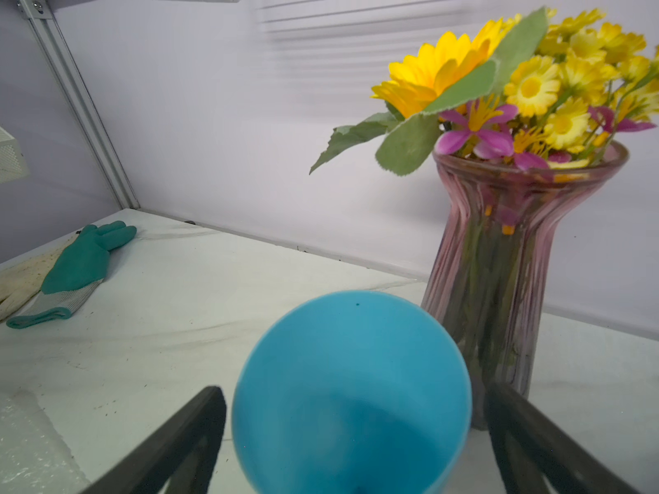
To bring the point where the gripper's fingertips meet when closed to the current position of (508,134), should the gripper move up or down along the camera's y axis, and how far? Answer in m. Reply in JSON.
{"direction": "up", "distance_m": 0.096}

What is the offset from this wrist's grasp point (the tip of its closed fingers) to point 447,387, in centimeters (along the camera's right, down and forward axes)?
(3.8, 0.3, 1.0)

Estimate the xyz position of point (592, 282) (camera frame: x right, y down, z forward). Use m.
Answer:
(0.314, 0.040, 0.307)

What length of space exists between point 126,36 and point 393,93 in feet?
1.845

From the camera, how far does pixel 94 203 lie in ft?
2.193

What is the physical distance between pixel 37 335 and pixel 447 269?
49.2cm

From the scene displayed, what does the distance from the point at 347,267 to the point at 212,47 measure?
1.193ft

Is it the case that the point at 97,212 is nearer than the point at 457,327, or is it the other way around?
the point at 457,327

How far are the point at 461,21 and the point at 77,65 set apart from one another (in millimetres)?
714

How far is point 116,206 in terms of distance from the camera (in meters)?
0.706

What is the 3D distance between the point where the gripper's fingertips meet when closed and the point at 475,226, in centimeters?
11.8

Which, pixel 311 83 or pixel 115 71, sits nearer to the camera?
pixel 311 83

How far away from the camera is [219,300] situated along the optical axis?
1.307 ft

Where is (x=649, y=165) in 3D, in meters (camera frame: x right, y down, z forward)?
(0.307, -0.072, 0.240)

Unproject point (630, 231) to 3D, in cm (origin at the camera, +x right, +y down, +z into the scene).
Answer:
(32.0, -1.5, 26.9)

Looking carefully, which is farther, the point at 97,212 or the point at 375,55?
the point at 97,212

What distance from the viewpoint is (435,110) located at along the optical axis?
0.369 ft

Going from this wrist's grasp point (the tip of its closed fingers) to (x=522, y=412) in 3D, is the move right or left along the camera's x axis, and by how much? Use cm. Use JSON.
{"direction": "right", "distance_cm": 4.6}

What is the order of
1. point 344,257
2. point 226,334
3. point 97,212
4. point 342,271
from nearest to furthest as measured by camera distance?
point 226,334, point 342,271, point 344,257, point 97,212

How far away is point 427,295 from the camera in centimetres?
22.2

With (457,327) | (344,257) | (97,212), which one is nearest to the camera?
(457,327)

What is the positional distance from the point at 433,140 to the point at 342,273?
29.0 cm

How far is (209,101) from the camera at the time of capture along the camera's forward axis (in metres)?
0.467

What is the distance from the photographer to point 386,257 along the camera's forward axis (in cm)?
43.4

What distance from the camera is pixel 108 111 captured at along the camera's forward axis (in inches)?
23.90

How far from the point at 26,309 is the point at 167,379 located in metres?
0.263

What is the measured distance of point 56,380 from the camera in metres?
0.320
